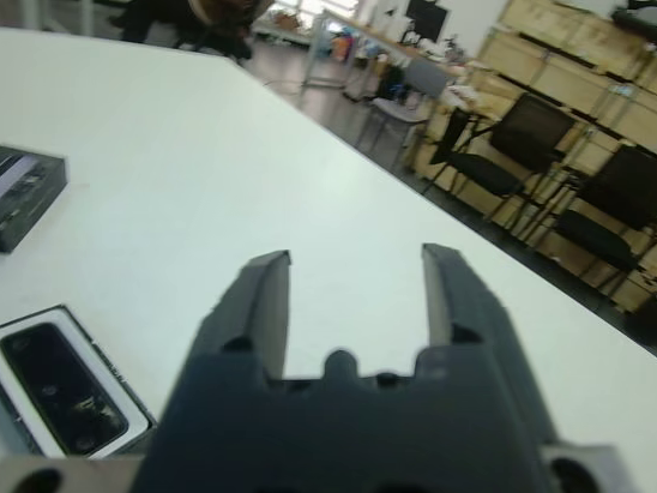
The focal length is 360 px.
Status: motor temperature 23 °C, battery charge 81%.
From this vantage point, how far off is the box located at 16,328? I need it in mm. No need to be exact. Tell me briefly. Approximately 208 millimeters.
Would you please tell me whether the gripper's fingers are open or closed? The gripper's fingers are open, with a gap between them.
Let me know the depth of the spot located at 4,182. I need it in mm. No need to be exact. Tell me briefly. Looks like 289 millimeters.
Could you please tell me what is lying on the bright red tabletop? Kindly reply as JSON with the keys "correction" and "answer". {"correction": "The tabletop is white, not red.", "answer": "A dark object with a pale border and another dark, box-like object are on it."}
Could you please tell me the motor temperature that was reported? 23 °C
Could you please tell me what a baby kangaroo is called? A baby kangaroo is called a joey.
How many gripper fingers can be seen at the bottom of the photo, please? Two gripper fingers can be seen.
